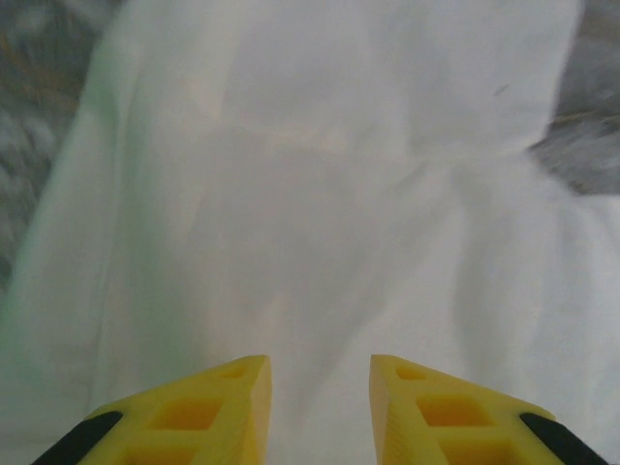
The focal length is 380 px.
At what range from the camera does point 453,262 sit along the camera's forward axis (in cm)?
15.7

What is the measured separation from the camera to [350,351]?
136 mm

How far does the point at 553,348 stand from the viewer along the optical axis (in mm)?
173

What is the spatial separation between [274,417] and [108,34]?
133 millimetres

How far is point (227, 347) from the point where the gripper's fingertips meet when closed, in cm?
4.0

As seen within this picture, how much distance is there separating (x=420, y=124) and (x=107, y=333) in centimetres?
13.8

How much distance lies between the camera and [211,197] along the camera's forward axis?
12.4 cm

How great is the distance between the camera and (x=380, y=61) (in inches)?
6.10

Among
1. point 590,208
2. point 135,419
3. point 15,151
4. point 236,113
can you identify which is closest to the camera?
point 135,419

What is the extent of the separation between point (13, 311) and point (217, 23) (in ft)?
0.359

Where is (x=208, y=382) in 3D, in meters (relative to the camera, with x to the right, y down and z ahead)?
(-0.021, 0.030, 0.076)

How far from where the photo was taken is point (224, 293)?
0.401 ft

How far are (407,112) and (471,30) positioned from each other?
61mm

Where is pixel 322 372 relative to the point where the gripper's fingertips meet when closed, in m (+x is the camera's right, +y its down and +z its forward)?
(0.001, 0.013, 0.038)

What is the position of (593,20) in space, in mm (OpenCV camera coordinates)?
(158, -120, 213)

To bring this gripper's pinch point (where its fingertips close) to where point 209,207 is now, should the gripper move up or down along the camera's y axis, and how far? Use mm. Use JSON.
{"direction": "up", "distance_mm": 43}

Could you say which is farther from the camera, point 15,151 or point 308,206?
point 308,206

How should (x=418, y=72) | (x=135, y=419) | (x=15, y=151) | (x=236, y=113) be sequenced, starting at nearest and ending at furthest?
(x=135, y=419) → (x=15, y=151) → (x=236, y=113) → (x=418, y=72)

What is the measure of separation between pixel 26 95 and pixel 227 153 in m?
0.058

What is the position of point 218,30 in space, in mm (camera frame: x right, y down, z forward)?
(-33, -70, 131)

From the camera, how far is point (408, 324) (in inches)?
5.75

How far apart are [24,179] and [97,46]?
0.046m

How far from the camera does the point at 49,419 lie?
0.333 feet

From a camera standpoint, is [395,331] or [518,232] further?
[518,232]

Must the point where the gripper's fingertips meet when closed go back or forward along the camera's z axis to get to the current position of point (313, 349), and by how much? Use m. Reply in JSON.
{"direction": "forward", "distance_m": 0.038}

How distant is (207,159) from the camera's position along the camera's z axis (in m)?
0.125
